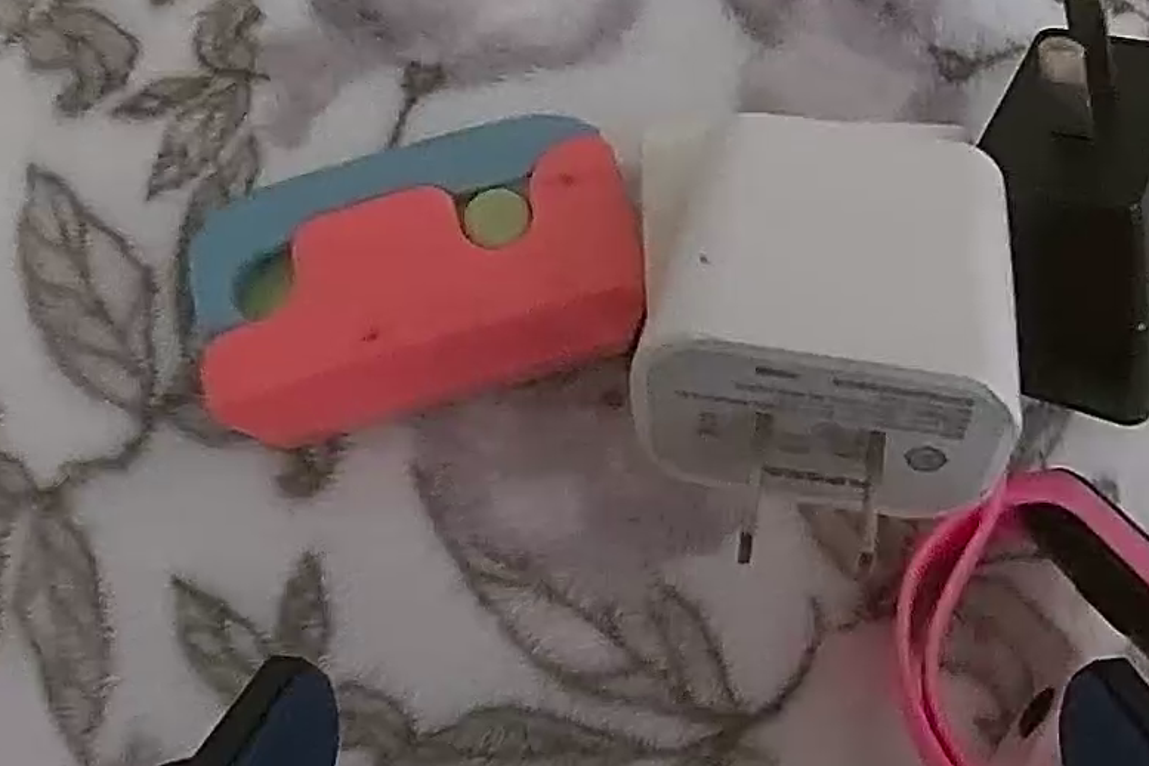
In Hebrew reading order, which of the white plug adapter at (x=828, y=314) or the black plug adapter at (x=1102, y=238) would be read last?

the white plug adapter

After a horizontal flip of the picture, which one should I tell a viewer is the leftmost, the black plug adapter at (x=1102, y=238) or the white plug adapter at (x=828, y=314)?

the black plug adapter

